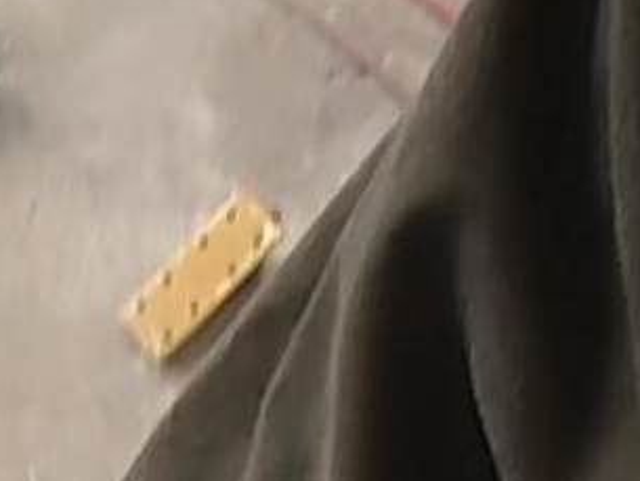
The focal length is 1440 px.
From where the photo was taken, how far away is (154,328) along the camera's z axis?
156.2 cm

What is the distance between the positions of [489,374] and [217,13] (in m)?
1.478

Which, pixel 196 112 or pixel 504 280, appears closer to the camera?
pixel 504 280

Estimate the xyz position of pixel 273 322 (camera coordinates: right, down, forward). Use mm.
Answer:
(-12, 21, 362)

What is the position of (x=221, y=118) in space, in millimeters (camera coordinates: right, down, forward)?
(-116, -144, 1696)

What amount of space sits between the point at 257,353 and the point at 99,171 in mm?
1340

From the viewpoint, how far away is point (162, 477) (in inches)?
14.21

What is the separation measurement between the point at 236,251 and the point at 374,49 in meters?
0.340

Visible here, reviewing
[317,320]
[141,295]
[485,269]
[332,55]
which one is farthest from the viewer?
[332,55]

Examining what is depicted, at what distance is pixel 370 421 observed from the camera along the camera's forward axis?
312 millimetres

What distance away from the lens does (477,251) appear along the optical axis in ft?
0.963

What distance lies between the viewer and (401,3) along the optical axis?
174.9 centimetres

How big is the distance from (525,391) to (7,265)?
54.76 inches

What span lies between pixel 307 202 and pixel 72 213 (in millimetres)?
285

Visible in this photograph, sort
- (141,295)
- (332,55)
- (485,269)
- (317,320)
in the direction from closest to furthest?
(485,269)
(317,320)
(141,295)
(332,55)

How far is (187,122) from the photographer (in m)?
1.689

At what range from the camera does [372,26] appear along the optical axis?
1.733m

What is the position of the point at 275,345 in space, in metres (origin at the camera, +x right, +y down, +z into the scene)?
(-0.011, 0.026, 0.361)

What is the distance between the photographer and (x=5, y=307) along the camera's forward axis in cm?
158.7

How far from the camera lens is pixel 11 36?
68.63 inches

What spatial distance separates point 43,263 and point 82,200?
9.2 cm

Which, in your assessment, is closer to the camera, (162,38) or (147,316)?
(147,316)

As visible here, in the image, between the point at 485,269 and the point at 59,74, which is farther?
the point at 59,74
